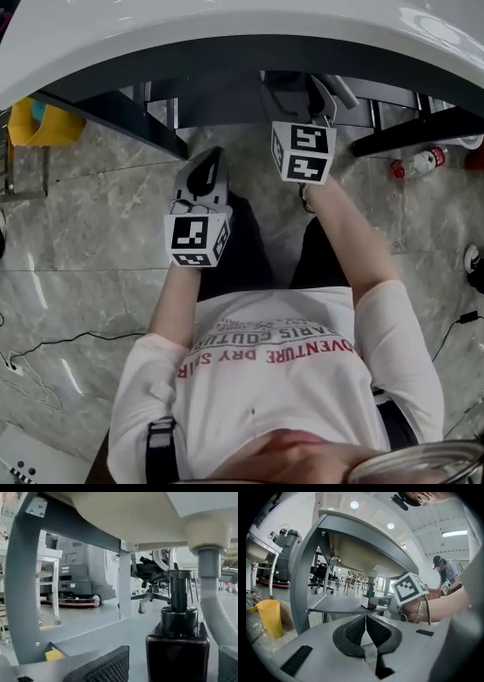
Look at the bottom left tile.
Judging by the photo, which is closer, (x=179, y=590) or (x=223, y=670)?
(x=223, y=670)

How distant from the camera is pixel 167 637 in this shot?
97mm

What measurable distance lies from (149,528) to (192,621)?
0.178 metres

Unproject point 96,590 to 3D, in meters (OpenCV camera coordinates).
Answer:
(-0.261, 0.037, 1.506)

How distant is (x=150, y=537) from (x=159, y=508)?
102 millimetres

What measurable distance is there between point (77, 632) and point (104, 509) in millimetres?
295

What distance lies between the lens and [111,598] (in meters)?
1.801

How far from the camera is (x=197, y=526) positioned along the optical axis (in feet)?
0.460

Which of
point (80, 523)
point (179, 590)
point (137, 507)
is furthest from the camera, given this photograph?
point (80, 523)

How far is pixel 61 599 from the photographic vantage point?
1441 mm

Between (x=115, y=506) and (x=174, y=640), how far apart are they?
196mm

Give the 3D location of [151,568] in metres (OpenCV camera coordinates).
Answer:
(0.281, -0.170, 1.078)

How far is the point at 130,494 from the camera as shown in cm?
14.4

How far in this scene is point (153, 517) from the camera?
171 millimetres

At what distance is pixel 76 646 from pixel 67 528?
0.274m

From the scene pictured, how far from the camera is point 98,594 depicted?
60.38 inches

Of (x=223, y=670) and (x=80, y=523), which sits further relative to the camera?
(x=80, y=523)

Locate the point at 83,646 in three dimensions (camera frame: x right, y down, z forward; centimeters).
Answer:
(-7.8, 12.1, 25.7)

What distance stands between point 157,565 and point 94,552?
31.93 inches

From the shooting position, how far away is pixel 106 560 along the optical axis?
173.3cm

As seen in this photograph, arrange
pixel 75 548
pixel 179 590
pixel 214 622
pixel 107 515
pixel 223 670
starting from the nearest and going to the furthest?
1. pixel 223 670
2. pixel 179 590
3. pixel 214 622
4. pixel 107 515
5. pixel 75 548

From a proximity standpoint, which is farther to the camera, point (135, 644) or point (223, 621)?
point (135, 644)

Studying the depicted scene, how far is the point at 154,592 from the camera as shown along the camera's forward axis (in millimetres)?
1285
